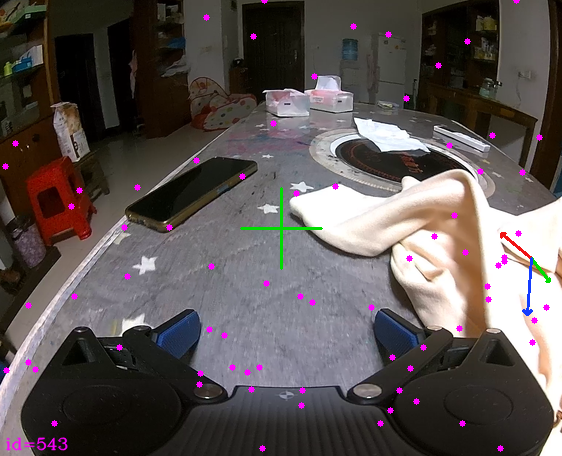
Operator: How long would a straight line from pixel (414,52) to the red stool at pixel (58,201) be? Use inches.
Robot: 206.1 inches.
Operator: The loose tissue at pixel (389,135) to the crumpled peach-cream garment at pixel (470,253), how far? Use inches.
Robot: 16.4 inches.
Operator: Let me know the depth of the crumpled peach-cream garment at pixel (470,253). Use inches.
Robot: 5.8 inches.
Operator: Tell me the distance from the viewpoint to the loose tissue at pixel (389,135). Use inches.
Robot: 19.7 inches.
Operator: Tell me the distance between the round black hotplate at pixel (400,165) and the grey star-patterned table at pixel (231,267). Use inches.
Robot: 12.3 inches.
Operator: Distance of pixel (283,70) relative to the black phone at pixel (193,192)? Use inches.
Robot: 187.2 inches.
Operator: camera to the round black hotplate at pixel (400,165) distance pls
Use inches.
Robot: 15.1 inches.
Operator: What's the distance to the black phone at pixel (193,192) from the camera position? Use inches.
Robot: 11.2 inches.
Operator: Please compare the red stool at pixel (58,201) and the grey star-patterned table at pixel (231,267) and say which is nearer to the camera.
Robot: The grey star-patterned table.
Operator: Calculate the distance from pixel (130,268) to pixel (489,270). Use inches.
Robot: 9.8 inches.
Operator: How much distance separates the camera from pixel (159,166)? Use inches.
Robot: 91.2 inches.
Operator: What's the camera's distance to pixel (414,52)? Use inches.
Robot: 142.1 inches.
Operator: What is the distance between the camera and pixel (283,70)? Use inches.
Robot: 164.8 inches.
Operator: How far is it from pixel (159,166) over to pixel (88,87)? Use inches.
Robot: 114.6 inches.
